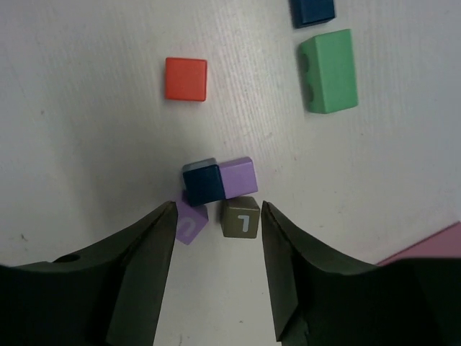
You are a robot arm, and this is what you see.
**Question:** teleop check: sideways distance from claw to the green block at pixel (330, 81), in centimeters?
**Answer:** Around 8.2 centimeters to the right.

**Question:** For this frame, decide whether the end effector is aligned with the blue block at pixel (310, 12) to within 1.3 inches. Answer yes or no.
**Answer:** No

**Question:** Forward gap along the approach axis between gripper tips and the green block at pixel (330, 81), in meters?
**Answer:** That'd be 0.113 meters.

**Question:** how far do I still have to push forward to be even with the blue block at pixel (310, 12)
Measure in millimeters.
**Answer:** 154 millimeters more.

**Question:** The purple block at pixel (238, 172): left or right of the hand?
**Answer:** Should be right.

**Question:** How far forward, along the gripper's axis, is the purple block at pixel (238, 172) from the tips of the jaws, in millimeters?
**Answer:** Approximately 75 millimeters.

